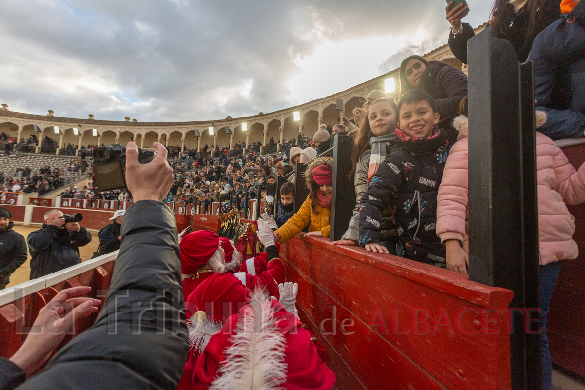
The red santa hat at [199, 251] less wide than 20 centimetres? no
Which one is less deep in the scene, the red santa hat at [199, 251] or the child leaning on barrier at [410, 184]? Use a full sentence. In this photo, of the red santa hat at [199, 251] and the child leaning on barrier at [410, 184], the one closer to the camera is the child leaning on barrier.
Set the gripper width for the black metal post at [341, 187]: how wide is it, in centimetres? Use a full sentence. The width of the black metal post at [341, 187] is 12 centimetres.
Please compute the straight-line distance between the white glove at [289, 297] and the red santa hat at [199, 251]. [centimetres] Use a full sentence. From the white glove at [289, 297] to the red santa hat at [199, 251] it is 64 centimetres.
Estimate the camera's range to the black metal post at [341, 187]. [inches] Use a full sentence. In this image, the depth of the black metal post at [341, 187] is roughly 73 inches.
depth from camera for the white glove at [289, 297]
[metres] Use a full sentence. The distance between the lens and the white glove at [289, 297] is 1.39 metres.
